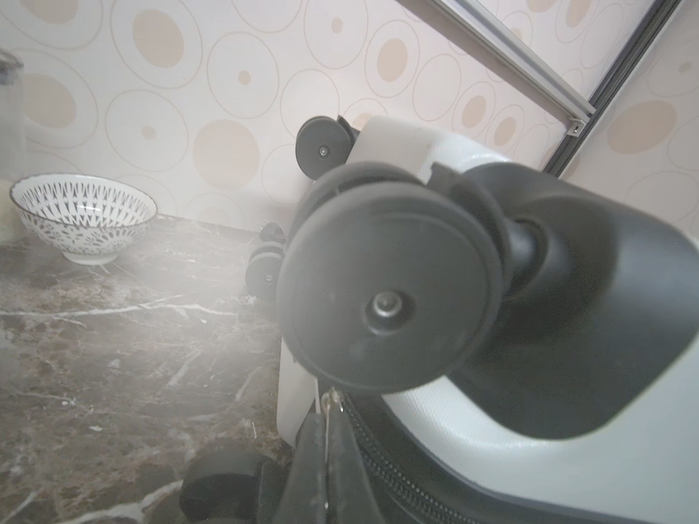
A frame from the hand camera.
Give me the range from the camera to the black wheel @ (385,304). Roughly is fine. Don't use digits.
eight centimetres

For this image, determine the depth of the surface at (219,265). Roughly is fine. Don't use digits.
thirty-seven centimetres

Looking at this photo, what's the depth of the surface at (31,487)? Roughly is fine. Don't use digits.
fourteen centimetres

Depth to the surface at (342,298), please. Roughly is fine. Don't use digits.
seven centimetres

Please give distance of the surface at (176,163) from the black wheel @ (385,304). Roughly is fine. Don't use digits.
forty-eight centimetres

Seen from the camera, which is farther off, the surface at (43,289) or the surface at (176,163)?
the surface at (176,163)

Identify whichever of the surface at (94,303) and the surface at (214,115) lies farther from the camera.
the surface at (214,115)

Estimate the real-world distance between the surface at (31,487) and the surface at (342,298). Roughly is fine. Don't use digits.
twenty-one centimetres

